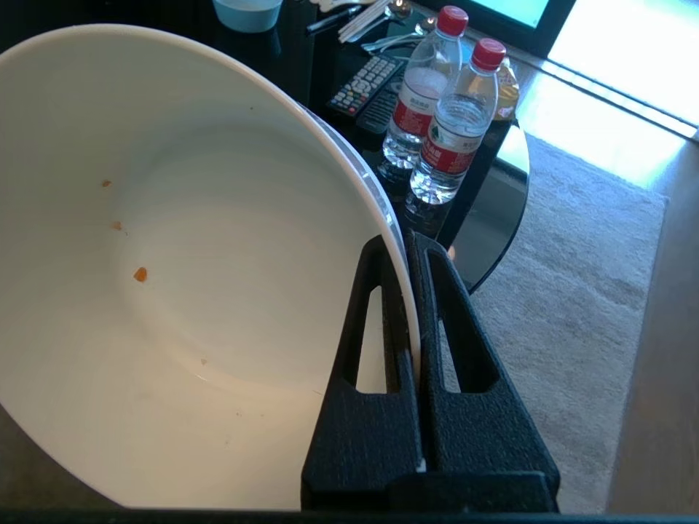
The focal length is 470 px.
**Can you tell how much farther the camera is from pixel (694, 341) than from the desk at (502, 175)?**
426 mm

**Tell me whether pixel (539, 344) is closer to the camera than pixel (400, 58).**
No

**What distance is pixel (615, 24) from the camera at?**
1980 mm

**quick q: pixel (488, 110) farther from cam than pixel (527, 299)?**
No

